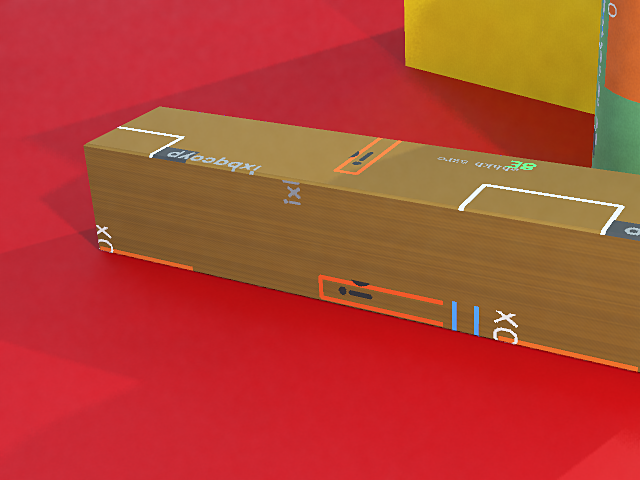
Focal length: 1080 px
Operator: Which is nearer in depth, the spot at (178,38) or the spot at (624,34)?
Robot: Of the spot at (178,38) and the spot at (624,34), the one in front from the camera's view is the spot at (624,34).
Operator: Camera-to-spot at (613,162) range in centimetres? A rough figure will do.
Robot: Measured from the camera, the spot at (613,162) is 35 centimeters away.
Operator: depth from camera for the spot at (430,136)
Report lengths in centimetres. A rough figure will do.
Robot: In this image, the depth of the spot at (430,136) is roughly 45 centimeters.
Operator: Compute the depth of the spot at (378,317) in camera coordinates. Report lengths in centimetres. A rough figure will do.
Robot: In camera coordinates, the spot at (378,317) has a depth of 32 centimeters.
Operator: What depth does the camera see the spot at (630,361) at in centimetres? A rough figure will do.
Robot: In camera coordinates, the spot at (630,361) has a depth of 28 centimeters.
